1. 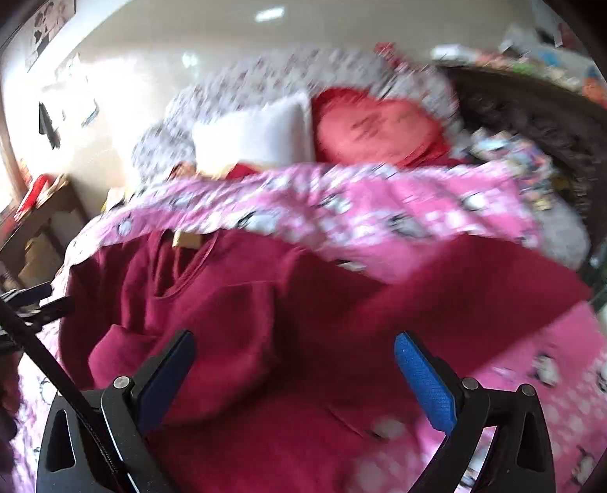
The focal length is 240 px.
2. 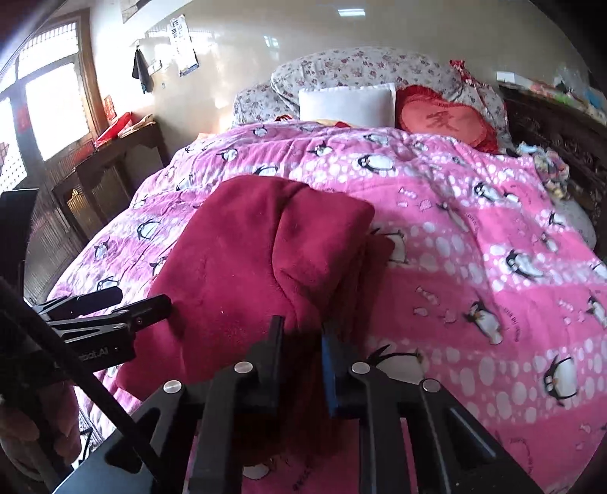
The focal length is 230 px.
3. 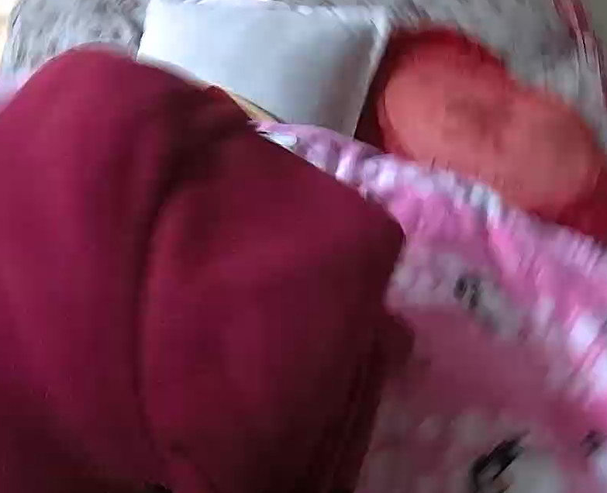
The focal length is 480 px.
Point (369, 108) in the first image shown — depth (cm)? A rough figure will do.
64
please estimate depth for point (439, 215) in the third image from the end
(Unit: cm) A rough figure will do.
29
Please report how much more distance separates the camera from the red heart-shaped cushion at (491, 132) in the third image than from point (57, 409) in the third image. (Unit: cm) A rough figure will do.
55
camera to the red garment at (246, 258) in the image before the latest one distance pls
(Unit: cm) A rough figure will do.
17
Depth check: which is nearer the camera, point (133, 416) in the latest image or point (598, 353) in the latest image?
point (133, 416) in the latest image
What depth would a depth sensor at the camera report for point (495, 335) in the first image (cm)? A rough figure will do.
14
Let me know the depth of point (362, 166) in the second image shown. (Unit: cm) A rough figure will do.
30
